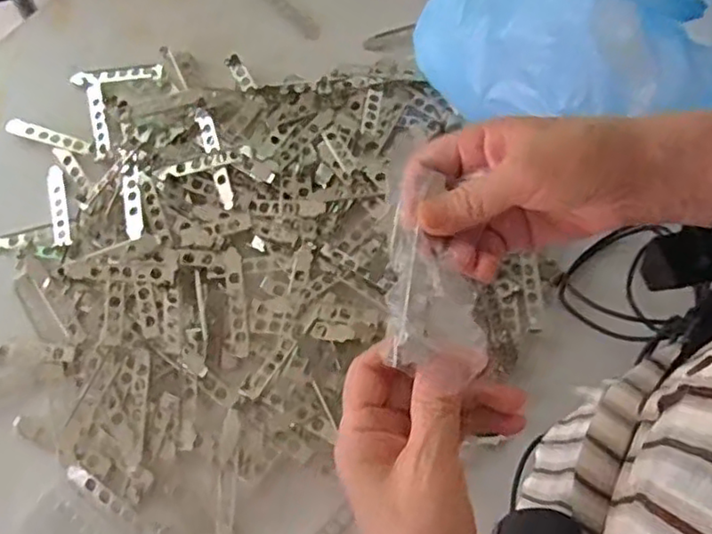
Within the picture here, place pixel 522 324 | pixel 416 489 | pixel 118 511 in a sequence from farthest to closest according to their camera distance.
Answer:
pixel 522 324
pixel 118 511
pixel 416 489

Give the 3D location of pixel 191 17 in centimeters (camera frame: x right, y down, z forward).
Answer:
(-21.6, -32.8, 83.7)

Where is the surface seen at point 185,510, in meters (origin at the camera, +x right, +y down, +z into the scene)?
(-0.167, 0.239, 0.620)

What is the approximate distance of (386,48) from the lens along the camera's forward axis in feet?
2.633

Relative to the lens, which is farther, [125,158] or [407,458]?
[125,158]

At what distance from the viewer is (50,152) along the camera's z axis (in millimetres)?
751

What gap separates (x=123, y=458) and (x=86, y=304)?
16.9 centimetres

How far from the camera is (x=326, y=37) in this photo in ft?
2.651

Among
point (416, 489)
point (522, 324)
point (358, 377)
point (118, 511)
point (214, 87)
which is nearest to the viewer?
point (416, 489)

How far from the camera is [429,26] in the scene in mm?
742

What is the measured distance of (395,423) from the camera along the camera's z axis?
0.346 meters

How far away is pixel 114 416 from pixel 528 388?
421 millimetres

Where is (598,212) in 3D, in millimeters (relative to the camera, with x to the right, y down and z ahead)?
(134, -30, 363)

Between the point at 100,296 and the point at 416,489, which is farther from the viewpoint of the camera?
the point at 100,296

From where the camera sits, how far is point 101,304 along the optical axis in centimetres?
66.8

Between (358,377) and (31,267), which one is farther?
(31,267)

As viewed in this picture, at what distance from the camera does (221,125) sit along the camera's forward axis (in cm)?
74.5

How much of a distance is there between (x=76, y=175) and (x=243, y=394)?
1.073ft

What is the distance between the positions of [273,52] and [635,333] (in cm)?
53.5

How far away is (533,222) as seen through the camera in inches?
15.16

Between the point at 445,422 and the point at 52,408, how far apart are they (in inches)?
19.24

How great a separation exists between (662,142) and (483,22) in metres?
0.339

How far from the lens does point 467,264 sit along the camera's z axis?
14.13 inches
